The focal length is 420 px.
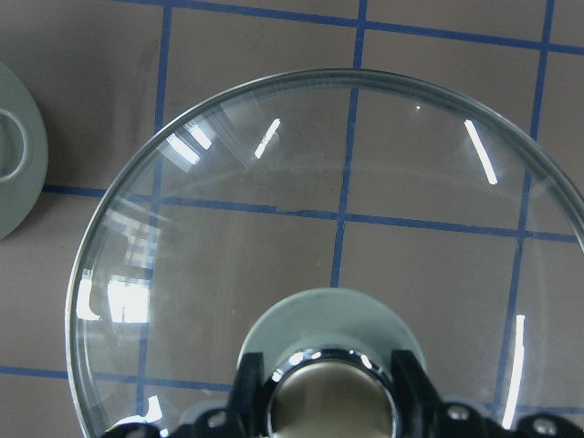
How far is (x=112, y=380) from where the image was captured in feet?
0.729

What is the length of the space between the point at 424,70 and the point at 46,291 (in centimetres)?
55.3

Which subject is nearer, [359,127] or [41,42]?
[359,127]

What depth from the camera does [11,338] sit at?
0.536 meters

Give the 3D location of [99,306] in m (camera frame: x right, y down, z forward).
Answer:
(-0.097, 0.044, 0.205)

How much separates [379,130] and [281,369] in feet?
1.212

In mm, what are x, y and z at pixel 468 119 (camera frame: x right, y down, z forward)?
(72, -40, 177)

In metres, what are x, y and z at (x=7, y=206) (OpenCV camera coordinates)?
(-0.311, -0.010, 0.450)

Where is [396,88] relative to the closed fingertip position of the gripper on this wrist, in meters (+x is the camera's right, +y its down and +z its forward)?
(0.031, -0.114, 0.017)

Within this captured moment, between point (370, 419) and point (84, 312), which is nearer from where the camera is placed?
point (370, 419)

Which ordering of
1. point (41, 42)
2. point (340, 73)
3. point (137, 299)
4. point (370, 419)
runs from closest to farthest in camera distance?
point (370, 419), point (340, 73), point (137, 299), point (41, 42)

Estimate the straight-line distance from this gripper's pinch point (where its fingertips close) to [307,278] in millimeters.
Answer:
377

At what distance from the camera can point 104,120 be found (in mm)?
517

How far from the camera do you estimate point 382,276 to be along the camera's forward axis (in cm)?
54.7

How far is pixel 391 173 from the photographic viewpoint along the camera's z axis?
1.733 feet

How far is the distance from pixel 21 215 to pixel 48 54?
198mm

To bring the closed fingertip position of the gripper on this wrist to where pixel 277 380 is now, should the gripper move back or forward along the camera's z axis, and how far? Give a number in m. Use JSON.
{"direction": "back", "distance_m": 0.029}

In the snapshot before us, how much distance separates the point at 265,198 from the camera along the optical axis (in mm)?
487

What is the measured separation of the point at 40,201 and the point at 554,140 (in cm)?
65.5

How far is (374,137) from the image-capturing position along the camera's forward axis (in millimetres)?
467

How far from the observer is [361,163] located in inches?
19.70

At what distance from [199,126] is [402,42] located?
1.352 ft

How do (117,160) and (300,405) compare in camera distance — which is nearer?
(300,405)

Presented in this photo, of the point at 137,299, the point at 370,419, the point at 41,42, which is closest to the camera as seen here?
the point at 370,419

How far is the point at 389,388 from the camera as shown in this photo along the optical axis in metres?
0.128

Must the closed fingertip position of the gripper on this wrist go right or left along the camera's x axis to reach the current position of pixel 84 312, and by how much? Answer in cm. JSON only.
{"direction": "left", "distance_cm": 11.0}

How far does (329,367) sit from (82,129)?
1.639ft
